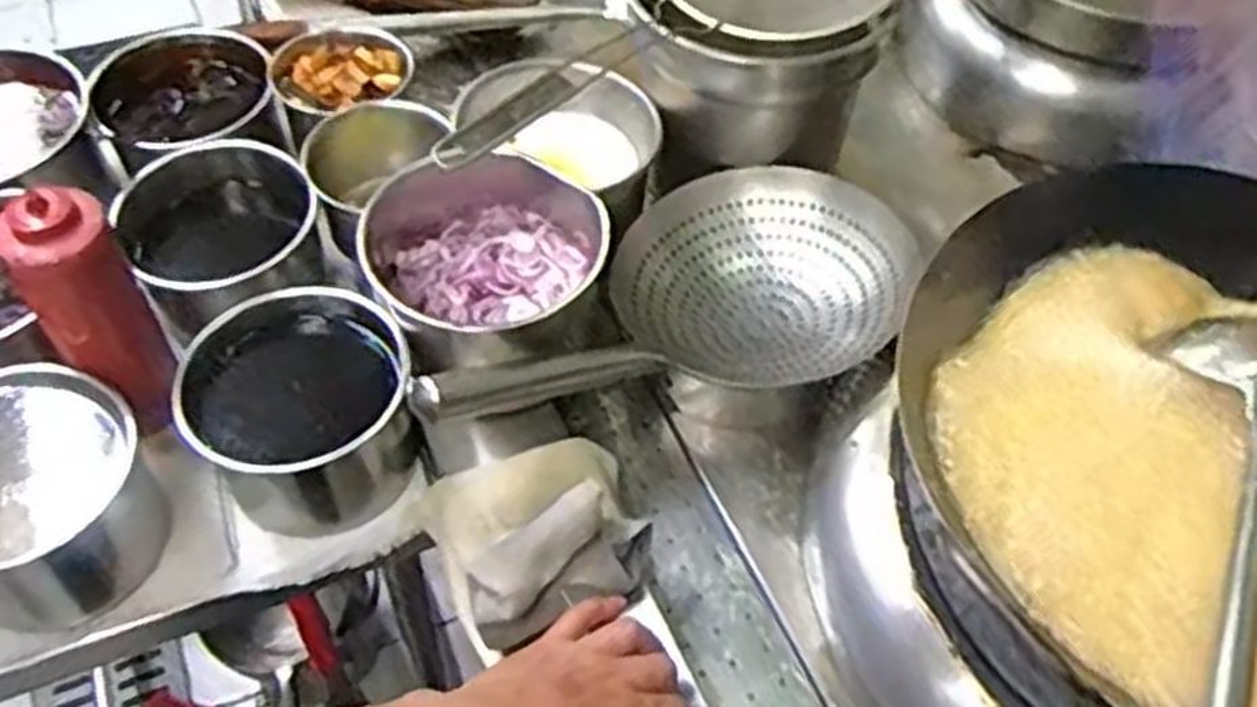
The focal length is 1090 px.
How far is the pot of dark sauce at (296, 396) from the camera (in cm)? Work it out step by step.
Edges: (300, 286), (300, 538)
Real size ≈ 18.6 cm
Size in pixels = 538 - 286 = 252 px
Distance = focal length × real size / size in pixels = 1090 × 18.6 / 252 = 80.5 cm
